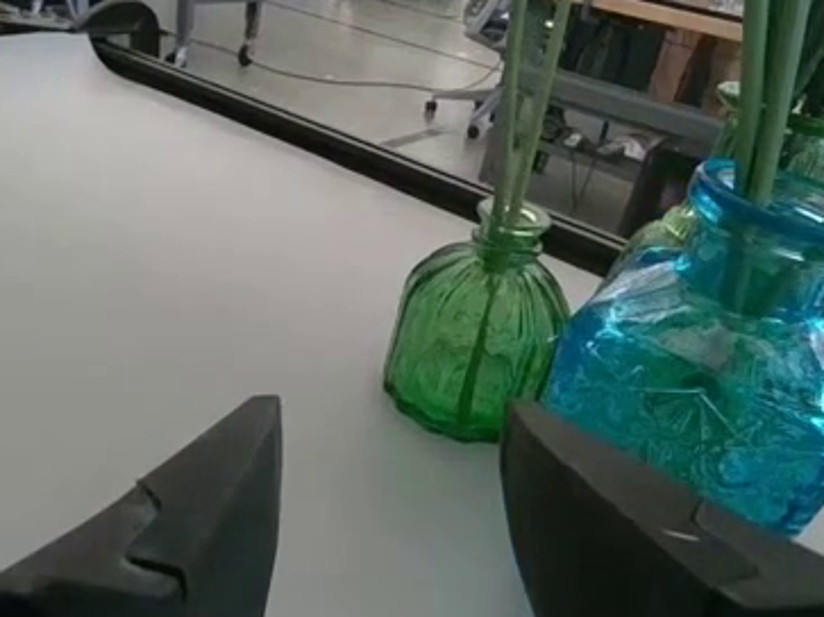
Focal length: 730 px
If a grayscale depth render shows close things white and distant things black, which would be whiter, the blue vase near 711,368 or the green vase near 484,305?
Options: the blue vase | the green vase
the blue vase

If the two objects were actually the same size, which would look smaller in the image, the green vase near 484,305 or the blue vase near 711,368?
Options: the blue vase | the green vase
the green vase

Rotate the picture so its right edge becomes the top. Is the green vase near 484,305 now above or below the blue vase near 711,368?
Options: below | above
below

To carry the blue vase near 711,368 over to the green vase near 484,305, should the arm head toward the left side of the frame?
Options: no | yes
yes

